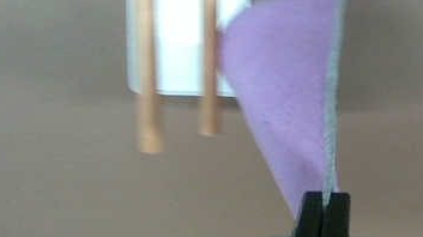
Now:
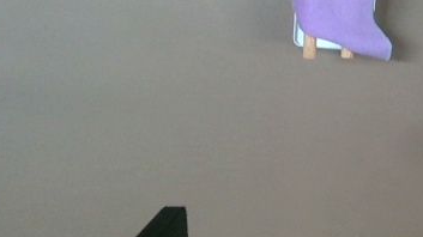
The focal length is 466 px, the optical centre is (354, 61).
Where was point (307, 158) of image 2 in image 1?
[164, 229]
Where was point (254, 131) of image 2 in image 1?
[84, 204]
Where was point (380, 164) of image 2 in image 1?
[261, 226]
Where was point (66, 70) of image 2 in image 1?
out of view
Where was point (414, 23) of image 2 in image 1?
hidden
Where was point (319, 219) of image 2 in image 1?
out of view
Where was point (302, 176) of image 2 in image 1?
out of view
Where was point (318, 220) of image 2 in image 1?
out of view
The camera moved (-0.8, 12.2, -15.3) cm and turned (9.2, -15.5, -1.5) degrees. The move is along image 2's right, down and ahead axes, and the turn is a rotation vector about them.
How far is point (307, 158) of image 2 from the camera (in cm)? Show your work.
Same point in image 1: (164, 229)
Lens distortion: small
Without the rotation = (164, 229) rotated by (-9.2, 15.5, 1.5) degrees = (286, 300)
Parallax in y = 300 - 158 = 142 px
Pixels from centre = 300 - 61 = 239 px
Depth = (focal length · move down - pixels from centre · move ahead) / parallax = (466 · 12.2 - 239 · (-15.3)) / 142 = (5685.2 - (-3656.7)) / 142 = 9341.9 / 142 = 65.8 cm
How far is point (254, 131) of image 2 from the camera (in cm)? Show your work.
Same point in image 1: (84, 204)
Lens distortion: small
Without the rotation = (84, 204) rotated by (-9.2, 15.5, 1.5) degrees = (218, 264)
Parallax in y = 264 - 131 = 133 px
Pixels from centre = 264 - 61 = 203 px
Depth = (focal length · move down - pixels from centre · move ahead) / parallax = (466 · 12.2 - 203 · (-15.3)) / 133 = (5685.2 - (-3105.9)) / 133 = 8791.1 / 133 = 66.1 cm
